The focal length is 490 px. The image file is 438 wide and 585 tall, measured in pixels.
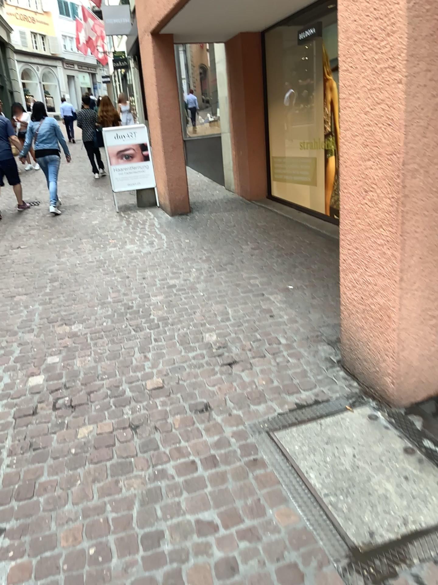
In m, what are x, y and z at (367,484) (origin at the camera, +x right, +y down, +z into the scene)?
(0.61, 0.82, 2.00)

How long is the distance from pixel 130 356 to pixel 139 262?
177 centimetres

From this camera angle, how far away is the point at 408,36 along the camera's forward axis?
6.61ft

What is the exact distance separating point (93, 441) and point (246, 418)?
762mm

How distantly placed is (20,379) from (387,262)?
7.28 ft

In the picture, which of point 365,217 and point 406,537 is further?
point 365,217

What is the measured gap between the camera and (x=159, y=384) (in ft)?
9.20

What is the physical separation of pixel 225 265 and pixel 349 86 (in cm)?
238

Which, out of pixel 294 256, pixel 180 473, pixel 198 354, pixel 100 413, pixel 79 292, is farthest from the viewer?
pixel 294 256

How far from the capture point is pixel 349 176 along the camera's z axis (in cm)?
239

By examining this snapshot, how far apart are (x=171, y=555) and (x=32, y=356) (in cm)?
188

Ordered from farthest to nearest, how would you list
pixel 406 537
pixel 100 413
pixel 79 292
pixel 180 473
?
pixel 79 292 → pixel 100 413 → pixel 180 473 → pixel 406 537

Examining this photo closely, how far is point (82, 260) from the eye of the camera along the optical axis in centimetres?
493

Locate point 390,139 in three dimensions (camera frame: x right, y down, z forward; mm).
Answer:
(770, -655, 2170)

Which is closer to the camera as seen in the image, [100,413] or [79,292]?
[100,413]

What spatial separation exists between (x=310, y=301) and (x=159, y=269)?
154 cm

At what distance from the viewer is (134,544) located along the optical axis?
1804 millimetres

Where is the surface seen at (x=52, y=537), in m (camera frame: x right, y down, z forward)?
(-0.64, 0.96, 1.87)

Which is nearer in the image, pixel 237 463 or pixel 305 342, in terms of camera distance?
pixel 237 463

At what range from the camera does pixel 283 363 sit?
9.53ft

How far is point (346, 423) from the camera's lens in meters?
2.38

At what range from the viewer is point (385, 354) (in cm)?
248

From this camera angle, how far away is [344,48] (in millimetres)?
2324
